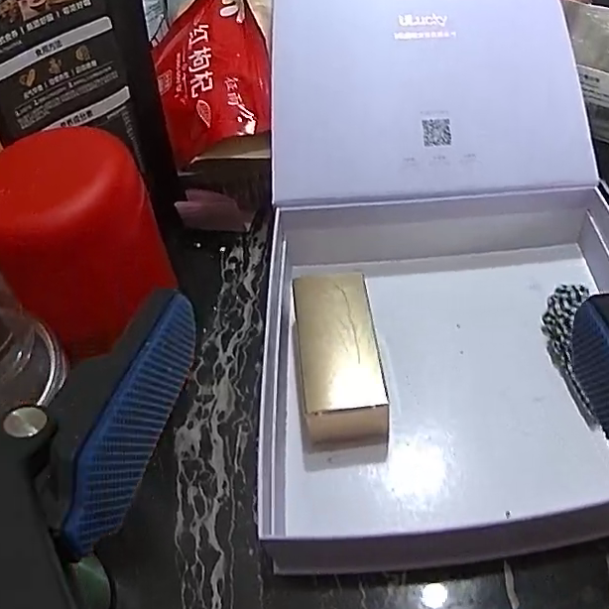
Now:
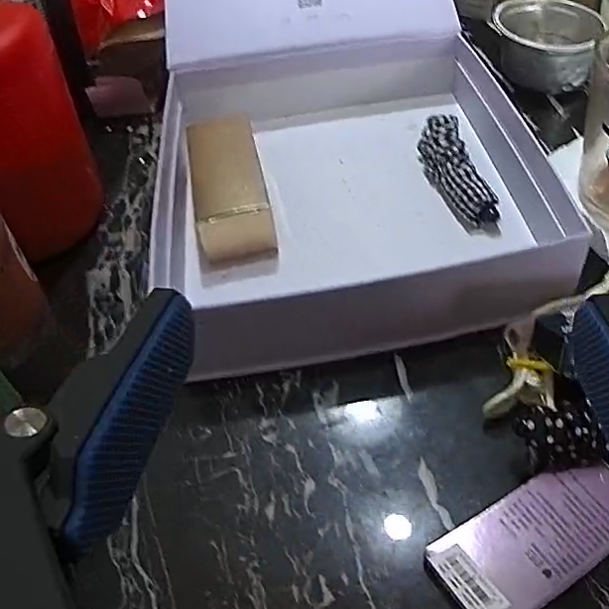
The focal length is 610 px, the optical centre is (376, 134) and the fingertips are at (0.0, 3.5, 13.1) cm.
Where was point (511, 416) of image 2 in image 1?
out of view
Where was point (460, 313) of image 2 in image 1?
[575, 522]
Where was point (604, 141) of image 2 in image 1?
out of view
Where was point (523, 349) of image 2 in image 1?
out of view
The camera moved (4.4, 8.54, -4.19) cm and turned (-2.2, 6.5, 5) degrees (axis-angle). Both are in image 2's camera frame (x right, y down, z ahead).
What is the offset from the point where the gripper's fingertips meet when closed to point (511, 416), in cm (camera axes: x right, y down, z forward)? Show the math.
Same point in image 1: out of view, so can't triangulate
Depth by eye ≈ 27.1 cm
Right of the camera ≈ 6.6 cm
Down from the camera ≈ 13.8 cm
From the fingertips = (right, down, depth) - fingertips = (6.6, 13.8, 27.1) - (0.0, 3.5, 13.1) = (6.6, 10.3, 14.0) cm
Between the fingers? no
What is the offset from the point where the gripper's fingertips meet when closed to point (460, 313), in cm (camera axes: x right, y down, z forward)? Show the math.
Same point in image 1: (575, 522)
Lens distortion: too large to triangulate
Depth by eye ≈ 30.0 cm
Right of the camera ≈ 4.3 cm
Down from the camera ≈ 9.2 cm
From the fingertips = (right, down, depth) - fingertips = (4.3, 9.2, 30.0) - (0.0, 3.5, 13.1) = (4.3, 5.7, 16.9) cm
Between the fingers? no
